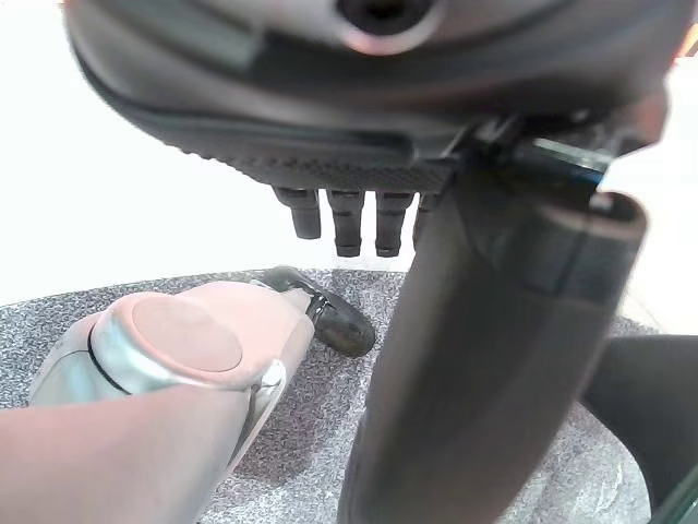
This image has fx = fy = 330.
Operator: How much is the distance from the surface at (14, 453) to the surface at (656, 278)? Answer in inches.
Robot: around 32.7 inches
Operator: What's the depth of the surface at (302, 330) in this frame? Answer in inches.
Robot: around 11.6 inches
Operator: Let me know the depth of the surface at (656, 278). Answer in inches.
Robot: around 24.4 inches
